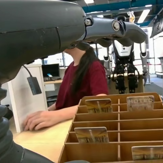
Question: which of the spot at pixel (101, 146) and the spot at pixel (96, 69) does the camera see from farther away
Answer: the spot at pixel (96, 69)

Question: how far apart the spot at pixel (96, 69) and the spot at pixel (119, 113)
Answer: 21.5 inches

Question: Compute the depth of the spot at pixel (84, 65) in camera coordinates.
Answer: 34.6 inches

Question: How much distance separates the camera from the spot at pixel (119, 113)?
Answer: 12.0 inches

